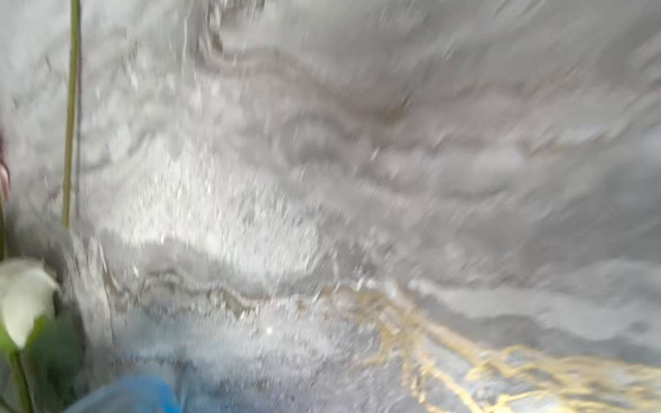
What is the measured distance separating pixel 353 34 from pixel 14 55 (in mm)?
279

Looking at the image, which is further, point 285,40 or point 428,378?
point 285,40

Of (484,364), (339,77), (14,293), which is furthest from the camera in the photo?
(14,293)

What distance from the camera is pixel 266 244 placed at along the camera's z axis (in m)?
0.191

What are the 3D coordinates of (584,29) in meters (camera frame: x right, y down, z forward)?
(0.082, -0.053, 0.137)

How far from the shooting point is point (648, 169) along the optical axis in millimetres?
129

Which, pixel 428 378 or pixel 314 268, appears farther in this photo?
pixel 314 268

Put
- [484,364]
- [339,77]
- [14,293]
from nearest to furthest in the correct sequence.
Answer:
1. [484,364]
2. [339,77]
3. [14,293]

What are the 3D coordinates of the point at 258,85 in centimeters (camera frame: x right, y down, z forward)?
(-3.6, -5.4, 19.3)

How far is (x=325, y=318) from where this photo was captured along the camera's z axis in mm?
177

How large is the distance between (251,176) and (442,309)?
107 millimetres

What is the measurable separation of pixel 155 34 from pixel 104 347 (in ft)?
0.619

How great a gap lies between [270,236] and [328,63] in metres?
0.079

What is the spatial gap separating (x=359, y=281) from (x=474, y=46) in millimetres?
96

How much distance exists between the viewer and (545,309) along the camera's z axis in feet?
0.458

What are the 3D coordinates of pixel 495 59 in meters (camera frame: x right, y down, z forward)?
(0.058, -0.049, 0.148)

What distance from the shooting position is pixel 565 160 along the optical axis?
0.139 metres

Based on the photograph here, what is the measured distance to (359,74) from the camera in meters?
0.171

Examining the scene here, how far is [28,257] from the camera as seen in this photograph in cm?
28.8

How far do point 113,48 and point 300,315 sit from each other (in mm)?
192

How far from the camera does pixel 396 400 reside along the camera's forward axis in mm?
162

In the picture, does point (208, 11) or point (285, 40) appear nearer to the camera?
point (285, 40)

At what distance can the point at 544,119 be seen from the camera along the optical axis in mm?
142
